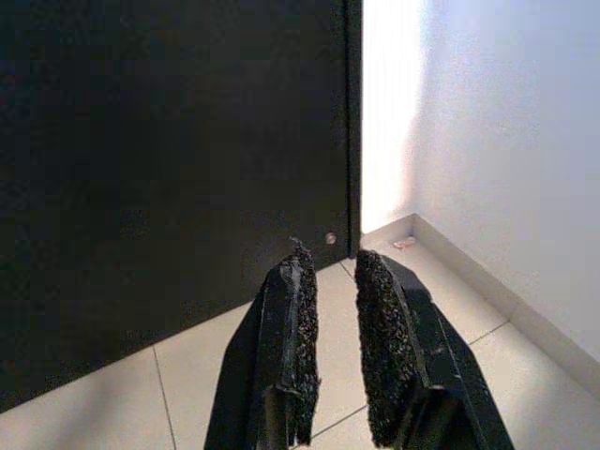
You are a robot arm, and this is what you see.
Find out if pixel (420, 130) is farther than 60cm from the camera
Answer yes or no.
Answer:
Yes.
Depth comparison between pixel (408, 290) and pixel (165, 352): which is farther?
Answer:
Pixel (165, 352).
Roughly how far is pixel (140, 420) from pixel (165, 352) in the actual scene? Roughly is fine.
Answer:
Approx. 18cm.
Check whether the distance from the camera to pixel (140, 420) is below 200cm. Answer yes or no.
Answer:
Yes.
Pixel (420, 130) from pixel (158, 329), distance? Roughly is fine.
Answer:
Approx. 88cm.
